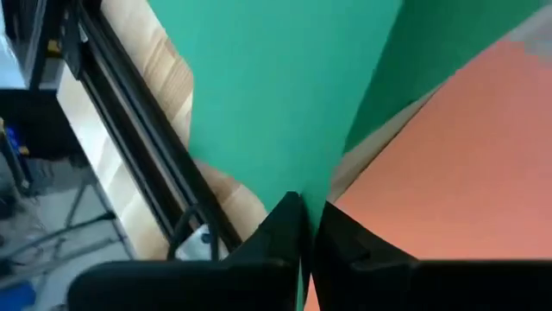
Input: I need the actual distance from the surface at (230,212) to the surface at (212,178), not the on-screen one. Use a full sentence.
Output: Measured in 3D, the distance from the surface at (230,212) to the surface at (212,178) is 3.7 cm.
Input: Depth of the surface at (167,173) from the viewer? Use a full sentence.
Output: The picture puts the surface at (167,173) at a depth of 28.0 cm.
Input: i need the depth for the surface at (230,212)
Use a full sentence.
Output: From the viewpoint of this photo, the surface at (230,212) is 25.5 cm away.
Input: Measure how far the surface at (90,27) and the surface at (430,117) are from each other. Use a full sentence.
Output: As the crow flies, the surface at (90,27) to the surface at (430,117) is 37.3 cm.
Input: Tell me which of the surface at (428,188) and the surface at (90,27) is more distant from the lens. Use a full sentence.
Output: Seen from the camera, of the surface at (428,188) and the surface at (90,27) the further one is the surface at (90,27).
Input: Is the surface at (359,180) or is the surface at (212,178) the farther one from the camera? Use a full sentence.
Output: Between the surface at (359,180) and the surface at (212,178), the object deeper in the scene is the surface at (212,178).
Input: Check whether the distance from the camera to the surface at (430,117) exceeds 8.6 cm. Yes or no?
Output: Yes
